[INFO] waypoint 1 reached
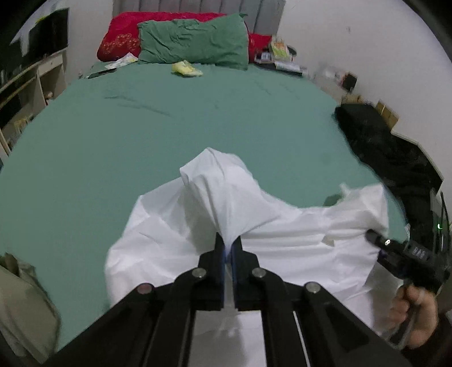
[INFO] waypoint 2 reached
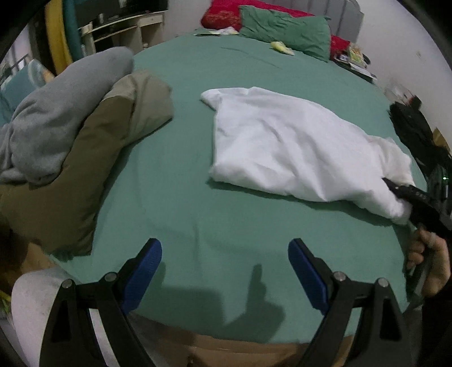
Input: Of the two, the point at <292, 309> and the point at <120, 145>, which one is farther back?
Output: point at <120, 145>
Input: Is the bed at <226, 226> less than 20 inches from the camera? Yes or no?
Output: Yes.
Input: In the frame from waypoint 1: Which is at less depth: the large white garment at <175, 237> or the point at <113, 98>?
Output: large white garment at <175, 237>
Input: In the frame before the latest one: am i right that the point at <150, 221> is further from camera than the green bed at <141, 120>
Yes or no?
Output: No.
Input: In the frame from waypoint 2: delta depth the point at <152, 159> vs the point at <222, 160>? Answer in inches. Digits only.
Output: 1
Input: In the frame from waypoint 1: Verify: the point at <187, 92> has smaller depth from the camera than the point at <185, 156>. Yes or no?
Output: No.
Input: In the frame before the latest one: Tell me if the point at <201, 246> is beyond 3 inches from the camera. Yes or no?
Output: Yes.
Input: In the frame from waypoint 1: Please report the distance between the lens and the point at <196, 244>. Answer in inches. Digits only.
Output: 6
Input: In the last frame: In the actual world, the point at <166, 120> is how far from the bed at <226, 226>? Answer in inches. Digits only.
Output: 7
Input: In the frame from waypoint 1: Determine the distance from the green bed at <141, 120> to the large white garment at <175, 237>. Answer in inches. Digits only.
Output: 11
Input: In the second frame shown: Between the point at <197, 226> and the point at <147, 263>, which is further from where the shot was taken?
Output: point at <197, 226>
